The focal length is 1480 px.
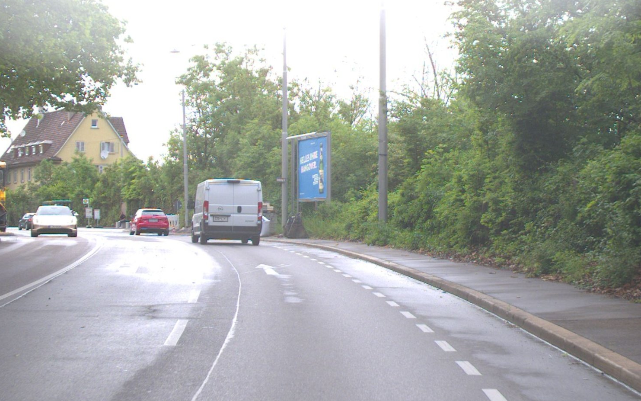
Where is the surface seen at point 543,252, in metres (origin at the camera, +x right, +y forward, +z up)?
(4.23, 28.03, -0.98)

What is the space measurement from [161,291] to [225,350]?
8.20 meters

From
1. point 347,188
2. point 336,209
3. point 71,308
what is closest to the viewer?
point 71,308

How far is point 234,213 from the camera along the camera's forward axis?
4949cm

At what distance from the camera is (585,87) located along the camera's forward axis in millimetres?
27647

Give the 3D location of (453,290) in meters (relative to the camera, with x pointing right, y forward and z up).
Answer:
(2.10, 23.34, -1.42)

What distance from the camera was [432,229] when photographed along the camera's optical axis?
1548 inches

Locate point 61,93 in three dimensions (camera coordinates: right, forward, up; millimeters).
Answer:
(-7801, 44597, 3202)

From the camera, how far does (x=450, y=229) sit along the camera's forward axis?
3799 centimetres

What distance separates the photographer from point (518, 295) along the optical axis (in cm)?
2060

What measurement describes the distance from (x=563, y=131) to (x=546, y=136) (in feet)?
1.32

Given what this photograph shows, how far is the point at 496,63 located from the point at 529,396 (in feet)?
61.2

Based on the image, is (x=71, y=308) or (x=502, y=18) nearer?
(x=71, y=308)

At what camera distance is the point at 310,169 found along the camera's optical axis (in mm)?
64616

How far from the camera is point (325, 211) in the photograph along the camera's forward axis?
198ft

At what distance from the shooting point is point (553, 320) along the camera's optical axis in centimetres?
1648

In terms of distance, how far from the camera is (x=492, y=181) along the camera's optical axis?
3444 centimetres

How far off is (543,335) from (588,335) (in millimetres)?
1543

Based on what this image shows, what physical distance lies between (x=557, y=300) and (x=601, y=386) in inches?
291

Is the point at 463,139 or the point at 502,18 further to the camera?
the point at 463,139

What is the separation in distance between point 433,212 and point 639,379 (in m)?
29.0

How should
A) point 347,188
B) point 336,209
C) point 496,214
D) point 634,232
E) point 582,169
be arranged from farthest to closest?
point 347,188 > point 336,209 > point 496,214 > point 582,169 > point 634,232
